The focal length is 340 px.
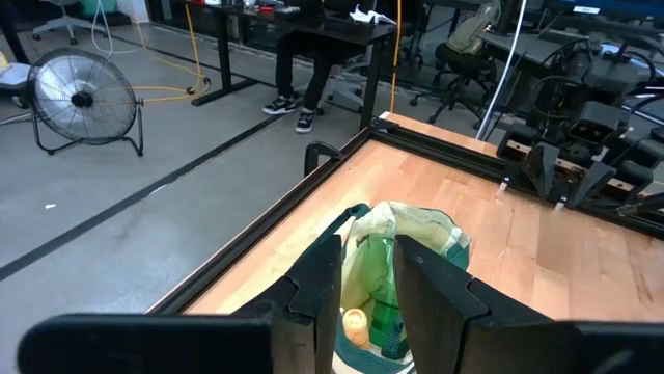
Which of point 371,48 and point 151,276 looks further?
point 371,48

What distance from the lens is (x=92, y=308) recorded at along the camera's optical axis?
1.305 m

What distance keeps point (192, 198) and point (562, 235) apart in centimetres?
176.4

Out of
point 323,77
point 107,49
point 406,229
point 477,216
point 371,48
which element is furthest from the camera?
point 107,49

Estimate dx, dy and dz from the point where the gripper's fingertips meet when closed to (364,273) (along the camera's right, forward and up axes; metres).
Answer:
(0.021, 0.243, -0.068)

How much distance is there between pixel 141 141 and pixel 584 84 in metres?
2.370

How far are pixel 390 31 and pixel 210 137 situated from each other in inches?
57.70

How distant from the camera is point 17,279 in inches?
54.27

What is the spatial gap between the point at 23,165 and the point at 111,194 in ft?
2.154

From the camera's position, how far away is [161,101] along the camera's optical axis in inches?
112.63

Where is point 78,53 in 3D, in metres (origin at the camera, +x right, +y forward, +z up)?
(-1.516, 1.960, 0.807)

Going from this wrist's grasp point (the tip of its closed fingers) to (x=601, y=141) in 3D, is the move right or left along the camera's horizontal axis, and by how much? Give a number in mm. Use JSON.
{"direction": "right", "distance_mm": 364}

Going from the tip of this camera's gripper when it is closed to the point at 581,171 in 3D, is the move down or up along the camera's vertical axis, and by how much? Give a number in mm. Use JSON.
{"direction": "up", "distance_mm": 46}

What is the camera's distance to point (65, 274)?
1.418 metres

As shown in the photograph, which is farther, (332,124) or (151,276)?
(332,124)

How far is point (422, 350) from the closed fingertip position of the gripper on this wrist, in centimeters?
3.7

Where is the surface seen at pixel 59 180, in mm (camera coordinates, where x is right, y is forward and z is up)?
(-1588, 1915, 58)

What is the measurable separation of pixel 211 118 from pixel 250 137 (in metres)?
0.451

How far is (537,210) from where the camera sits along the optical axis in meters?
0.654

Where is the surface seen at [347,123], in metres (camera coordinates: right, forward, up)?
(0.100, 2.833, 0.566)

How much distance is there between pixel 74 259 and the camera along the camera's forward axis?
58.49 inches

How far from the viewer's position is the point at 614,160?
0.467 meters

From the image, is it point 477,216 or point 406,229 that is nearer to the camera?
point 406,229

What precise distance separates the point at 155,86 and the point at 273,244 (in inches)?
125.50

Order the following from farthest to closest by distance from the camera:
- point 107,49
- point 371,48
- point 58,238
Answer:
1. point 107,49
2. point 371,48
3. point 58,238

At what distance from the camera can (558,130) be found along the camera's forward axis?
50.6 cm

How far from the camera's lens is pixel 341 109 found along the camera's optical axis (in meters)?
3.045
